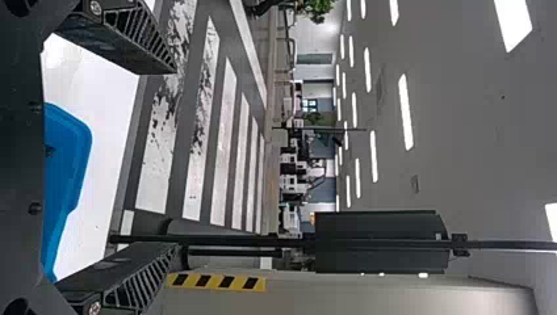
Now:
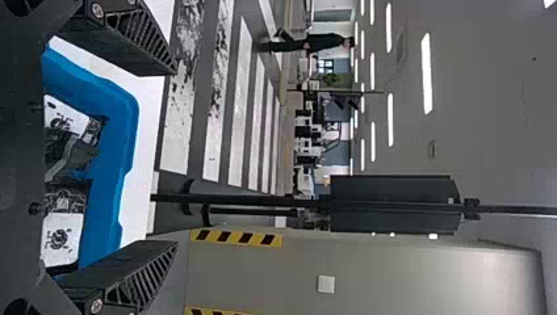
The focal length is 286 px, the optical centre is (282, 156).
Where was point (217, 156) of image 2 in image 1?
[198, 194]
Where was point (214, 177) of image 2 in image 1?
[195, 216]
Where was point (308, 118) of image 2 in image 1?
[293, 155]
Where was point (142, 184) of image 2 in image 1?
[96, 224]
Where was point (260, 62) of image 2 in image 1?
[245, 100]
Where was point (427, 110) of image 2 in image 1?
[408, 147]
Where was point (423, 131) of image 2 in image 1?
[406, 167]
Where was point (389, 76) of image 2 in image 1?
[370, 114]
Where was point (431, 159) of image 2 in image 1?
[415, 195]
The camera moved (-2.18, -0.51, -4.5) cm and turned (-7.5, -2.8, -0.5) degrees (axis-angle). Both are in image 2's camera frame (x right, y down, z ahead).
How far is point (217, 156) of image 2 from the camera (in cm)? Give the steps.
Same point in image 1: (198, 194)
Lens distortion: small
Corrected for the turn = (198, 194) rotated by (7.5, 2.8, 0.5) degrees = (213, 155)
Disparity in x = 213 - 217 = -4 px, too small to triangulate
Depth ≈ 305.5 cm
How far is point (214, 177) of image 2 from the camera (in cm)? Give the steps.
Same point in image 1: (195, 216)
Lens distortion: small
Corrected for the turn = (195, 216) rotated by (7.5, 2.8, 0.5) degrees = (211, 177)
Disparity in x = 211 - 214 = -3 px, too small to triangulate
Depth ≈ 298.5 cm
